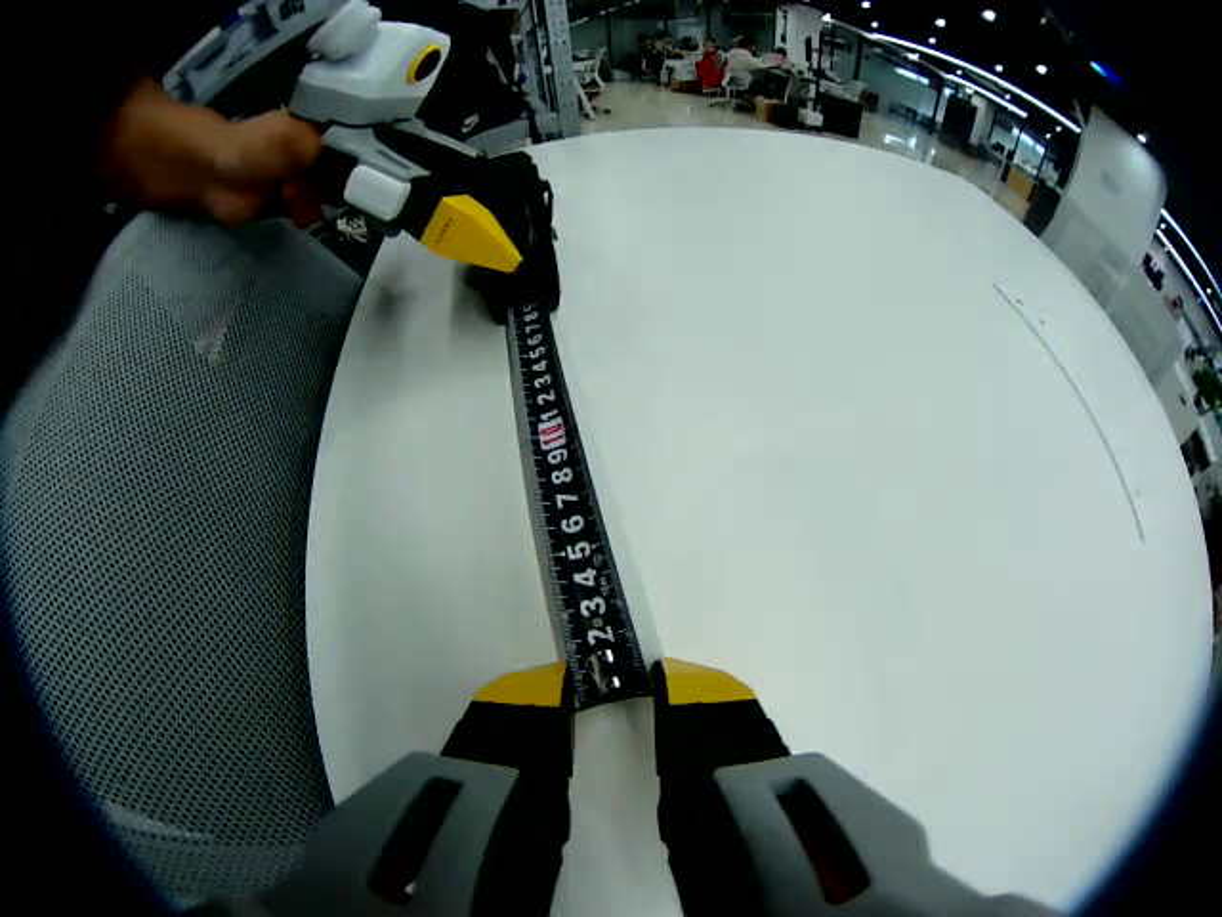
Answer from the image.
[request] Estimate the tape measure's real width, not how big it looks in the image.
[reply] 2 centimetres.
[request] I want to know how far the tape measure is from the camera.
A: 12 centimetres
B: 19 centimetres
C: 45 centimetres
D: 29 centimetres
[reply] A
